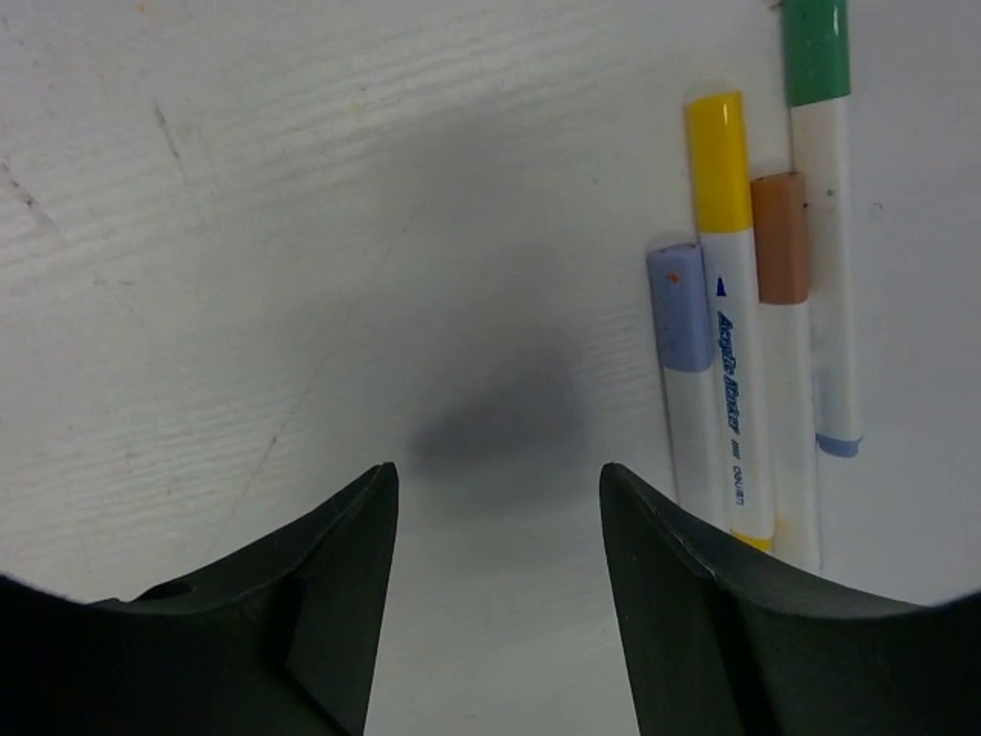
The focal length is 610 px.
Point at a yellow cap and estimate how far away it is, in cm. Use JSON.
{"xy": [716, 131], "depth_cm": 13.6}
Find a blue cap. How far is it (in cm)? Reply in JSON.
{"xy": [682, 325], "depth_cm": 15.0}
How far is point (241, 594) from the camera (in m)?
0.070
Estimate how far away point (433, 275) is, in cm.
14.9
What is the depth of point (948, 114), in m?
0.147
